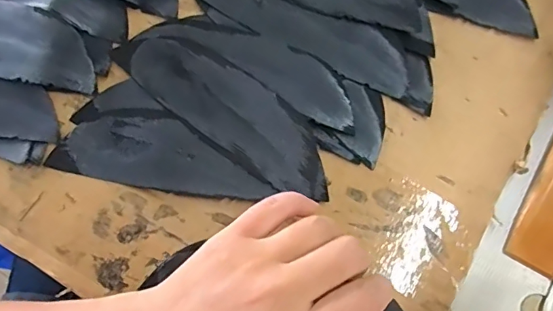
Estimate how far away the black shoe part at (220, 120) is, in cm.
28.5
